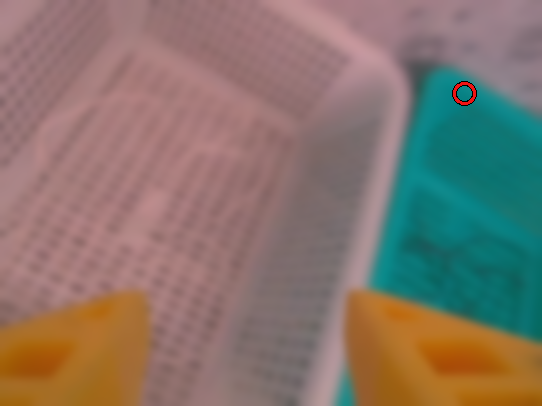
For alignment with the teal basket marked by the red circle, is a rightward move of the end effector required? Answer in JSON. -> {"value": true}
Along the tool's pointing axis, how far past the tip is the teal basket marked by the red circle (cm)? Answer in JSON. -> {"value_cm": 28.9}
